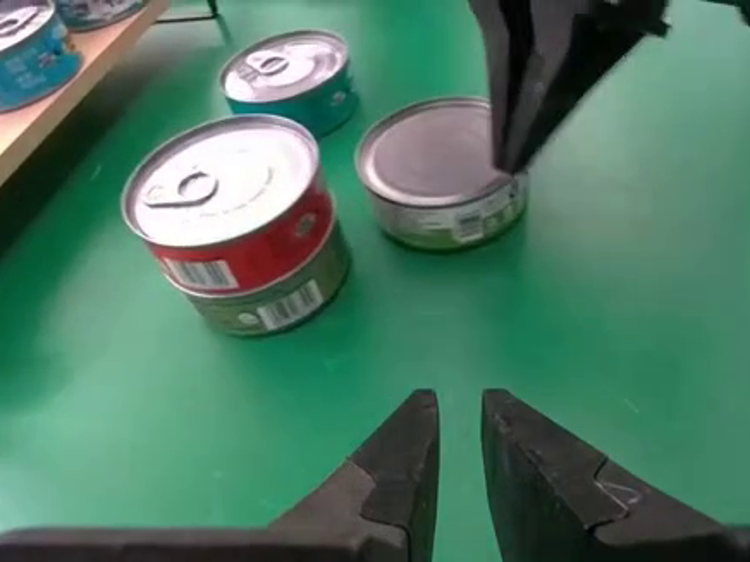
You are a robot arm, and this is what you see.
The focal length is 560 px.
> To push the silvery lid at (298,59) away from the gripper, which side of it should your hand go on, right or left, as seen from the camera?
right
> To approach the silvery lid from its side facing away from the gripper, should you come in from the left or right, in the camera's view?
left
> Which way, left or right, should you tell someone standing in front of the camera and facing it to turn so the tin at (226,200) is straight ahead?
right
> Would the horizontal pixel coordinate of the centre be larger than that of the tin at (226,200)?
yes
